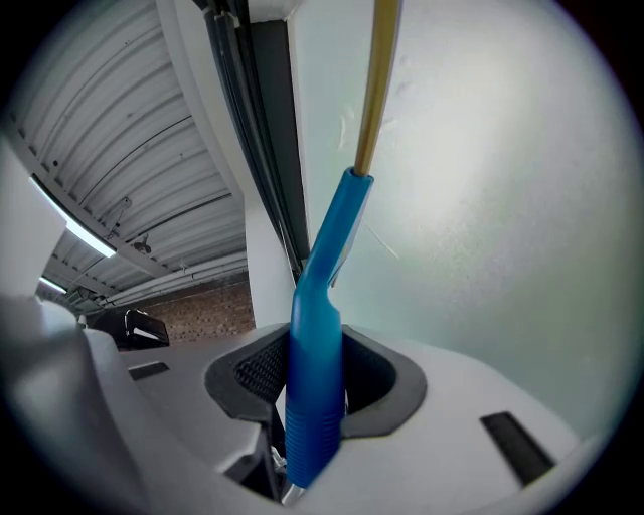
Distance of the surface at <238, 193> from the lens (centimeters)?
114.3 centimeters

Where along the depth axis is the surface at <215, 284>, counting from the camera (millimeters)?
1836 millimeters

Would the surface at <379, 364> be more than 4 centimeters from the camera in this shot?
yep

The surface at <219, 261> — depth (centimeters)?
156.3 centimeters

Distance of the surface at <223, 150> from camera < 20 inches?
nope

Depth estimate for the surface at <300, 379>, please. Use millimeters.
68 millimeters

